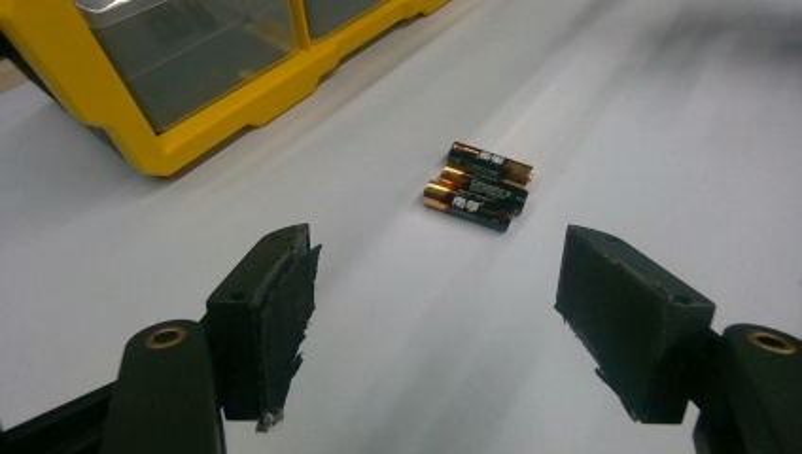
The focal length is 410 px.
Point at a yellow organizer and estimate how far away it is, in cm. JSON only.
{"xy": [171, 70], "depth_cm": 22.0}
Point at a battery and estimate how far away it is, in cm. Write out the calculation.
Position in the image: (485, 165)
Edge pixels: (448, 153), (530, 179)
Span in pixels = sqrt((530 - 448)^2 + (179 - 153)^2) = 86 px
Real span: about 4.9 cm
Depth = focal length * real span / span in pixels = 410 * 4.9 / 86 = 23.4 cm
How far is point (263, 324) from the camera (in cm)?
7.0
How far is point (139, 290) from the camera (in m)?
0.208
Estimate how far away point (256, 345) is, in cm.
6.9
